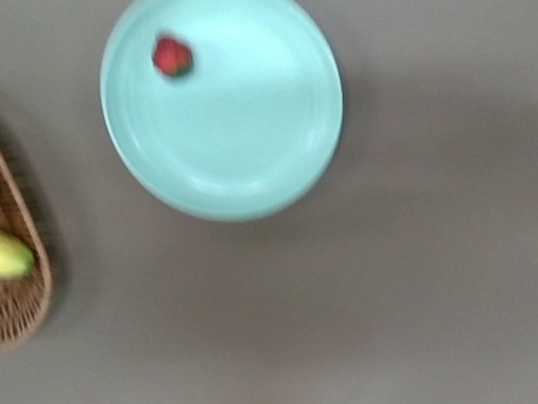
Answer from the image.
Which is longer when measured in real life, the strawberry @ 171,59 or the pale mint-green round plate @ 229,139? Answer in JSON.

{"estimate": "pale mint-green round plate"}

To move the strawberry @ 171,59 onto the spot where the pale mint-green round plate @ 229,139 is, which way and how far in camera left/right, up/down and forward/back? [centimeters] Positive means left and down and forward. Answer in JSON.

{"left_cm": -3.7, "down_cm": 5.3, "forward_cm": 5.4}

